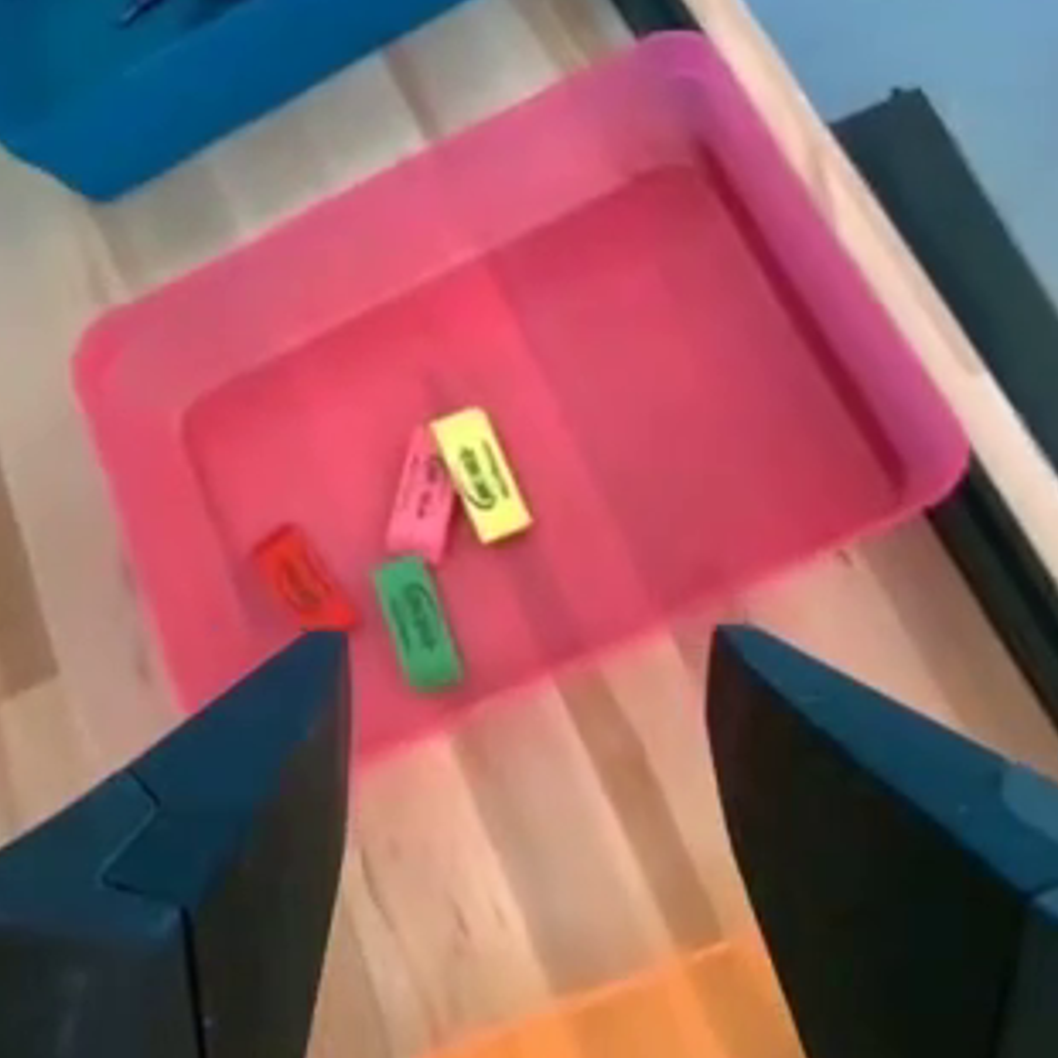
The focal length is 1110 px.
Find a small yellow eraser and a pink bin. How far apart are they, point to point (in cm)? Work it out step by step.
Small yellow eraser: at (465, 435), depth ≈ 41.2 cm
Pink bin: at (588, 278), depth ≈ 43.4 cm
Gap in the image plane ≈ 7.9 cm
Depth gap = 43.4 - 41.2 = 2.2 cm
Total distance = √(gap in the image plane² + depth gap²) = √(7.9² + 2.2²) = 8.2 cm
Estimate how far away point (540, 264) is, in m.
0.441
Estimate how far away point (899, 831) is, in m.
0.071
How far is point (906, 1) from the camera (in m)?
1.367
